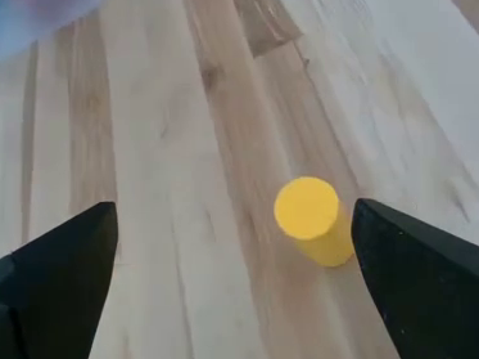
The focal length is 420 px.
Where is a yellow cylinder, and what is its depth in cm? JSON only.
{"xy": [310, 219], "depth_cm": 18.6}
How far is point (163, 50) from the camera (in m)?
0.372
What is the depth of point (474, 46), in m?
0.247
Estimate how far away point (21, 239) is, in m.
0.352
